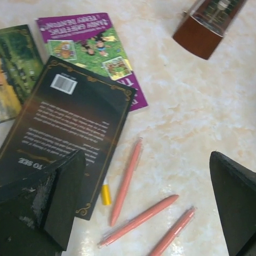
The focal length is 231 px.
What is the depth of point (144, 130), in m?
0.407
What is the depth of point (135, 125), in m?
0.404
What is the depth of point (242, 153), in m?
0.456
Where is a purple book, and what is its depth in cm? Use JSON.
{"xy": [92, 48], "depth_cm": 39.4}
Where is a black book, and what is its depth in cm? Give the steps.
Pixel: (66, 123)
Opposite edges: (16, 120), (111, 158)
Size in the image = sqrt((111 - 16)**2 + (158 - 120)**2) = 102 px
Physical size ~ 14.3 cm
Distance from the camera = focal length * physical size / size in the image = 231 * 14.3 / 102 = 32.4 cm
